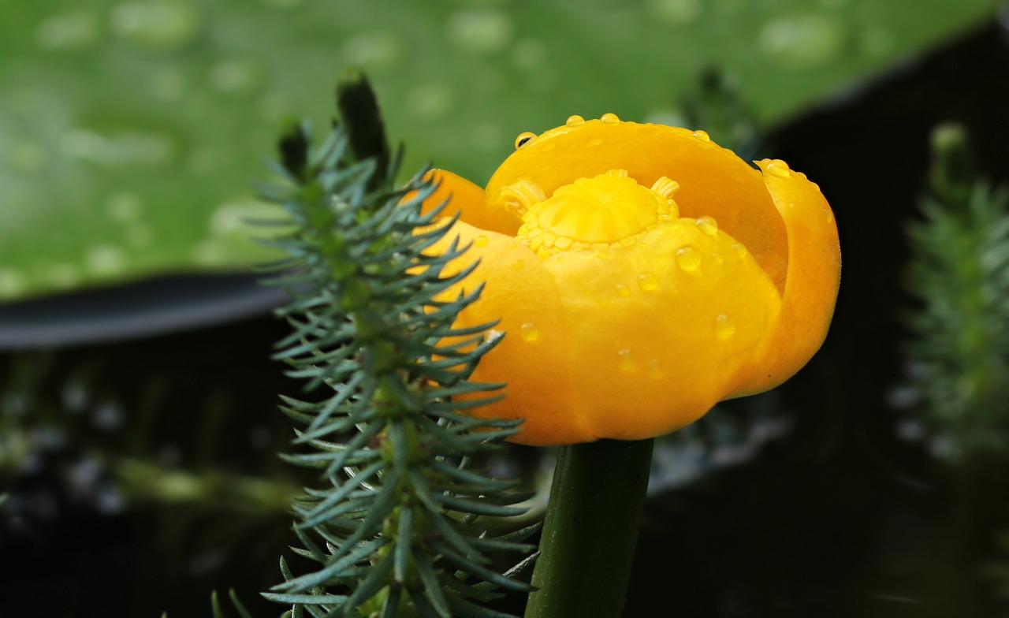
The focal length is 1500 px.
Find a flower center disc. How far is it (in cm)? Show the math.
Pixel: (597, 212)
Edges: (518, 234), (677, 188)
Size in pixels = √((677 − 518)² + (234 − 188)²) = 166 px
Physical size ≈ 1.5 cm
Distance = focal length × physical size ÷ size in pixels = 1500 × 1.5 ÷ 166 = 13.6 cm
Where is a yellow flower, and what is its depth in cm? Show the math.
Pixel: (640, 277)
Edges: (446, 293), (839, 269)
Size in pixels = √((839 − 446)² + (293 − 269)²) = 394 px
Physical size ≈ 3.5 cm
Distance = focal length × physical size ÷ size in pixels = 1500 × 3.5 ÷ 394 = 13.3 cm
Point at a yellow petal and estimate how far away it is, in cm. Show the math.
Pixel: (648, 165)
Edges: (525, 144), (777, 211)
Size in pixels = √((777 − 525)² + (211 − 144)²) = 261 px
Physical size ≈ 2.6 cm
Distance = focal length × physical size ÷ size in pixels = 1500 × 2.6 ÷ 261 = 14.9 cm
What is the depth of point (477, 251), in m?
0.130
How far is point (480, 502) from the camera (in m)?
0.129
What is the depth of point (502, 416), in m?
0.133
